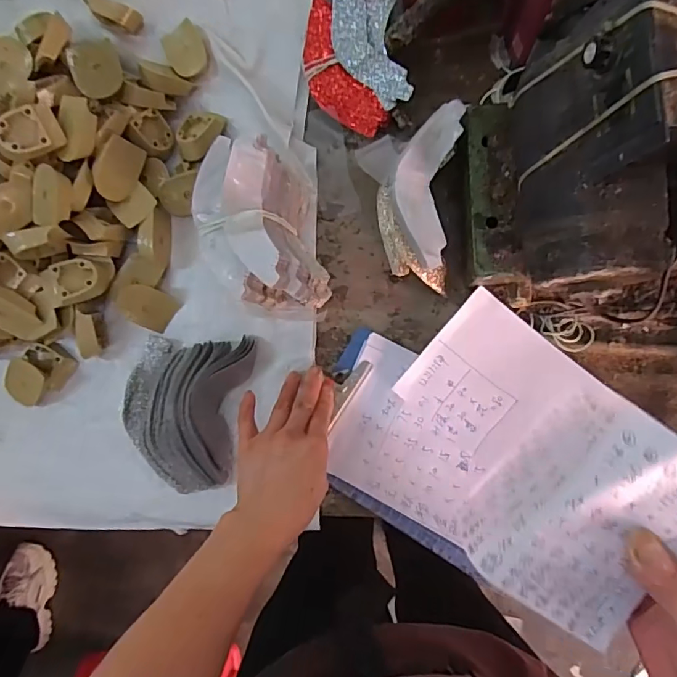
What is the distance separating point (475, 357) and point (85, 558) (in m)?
1.250

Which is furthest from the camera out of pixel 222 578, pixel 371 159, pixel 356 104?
pixel 356 104

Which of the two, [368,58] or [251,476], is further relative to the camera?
[368,58]

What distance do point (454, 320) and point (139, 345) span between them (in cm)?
33.2

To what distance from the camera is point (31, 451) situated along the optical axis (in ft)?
1.746

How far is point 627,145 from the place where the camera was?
27.7 cm

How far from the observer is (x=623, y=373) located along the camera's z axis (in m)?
0.463

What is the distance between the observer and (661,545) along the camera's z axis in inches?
10.61

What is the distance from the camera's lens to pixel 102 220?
493 mm

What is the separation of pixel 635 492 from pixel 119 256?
0.488 meters

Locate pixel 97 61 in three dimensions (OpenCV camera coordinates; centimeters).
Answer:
(-22.9, -26.3, 46.9)

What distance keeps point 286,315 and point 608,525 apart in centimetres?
33.0

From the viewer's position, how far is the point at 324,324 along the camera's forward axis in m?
0.497

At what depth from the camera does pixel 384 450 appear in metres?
0.474

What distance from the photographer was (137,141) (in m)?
0.493

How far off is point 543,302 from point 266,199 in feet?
0.901

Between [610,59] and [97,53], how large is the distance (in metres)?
0.441

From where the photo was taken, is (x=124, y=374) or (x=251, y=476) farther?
(x=124, y=374)

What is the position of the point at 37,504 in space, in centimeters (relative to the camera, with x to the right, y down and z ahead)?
(-32.3, 17.8, 53.1)

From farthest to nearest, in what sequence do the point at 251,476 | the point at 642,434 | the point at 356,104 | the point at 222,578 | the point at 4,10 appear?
the point at 4,10 → the point at 356,104 → the point at 251,476 → the point at 222,578 → the point at 642,434

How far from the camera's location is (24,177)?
1.536ft

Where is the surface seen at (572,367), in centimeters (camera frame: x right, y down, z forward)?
(21.3, 2.6, 44.9)
